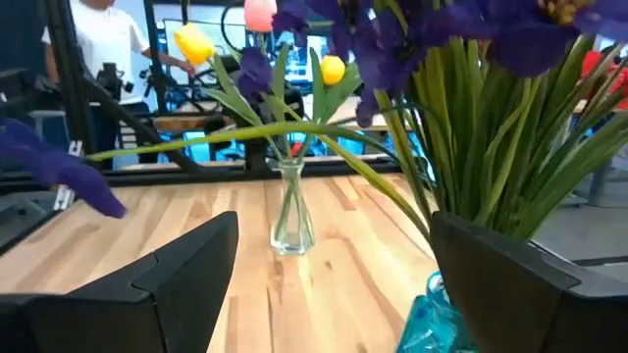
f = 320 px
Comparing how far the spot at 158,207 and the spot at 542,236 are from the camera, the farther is the spot at 542,236.
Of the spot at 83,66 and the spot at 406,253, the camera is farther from the spot at 83,66.
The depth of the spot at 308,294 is 37 centimetres.
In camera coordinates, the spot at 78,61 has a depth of 62 centimetres.
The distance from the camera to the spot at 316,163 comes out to 83 centimetres.
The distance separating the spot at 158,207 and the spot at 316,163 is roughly 39 centimetres.
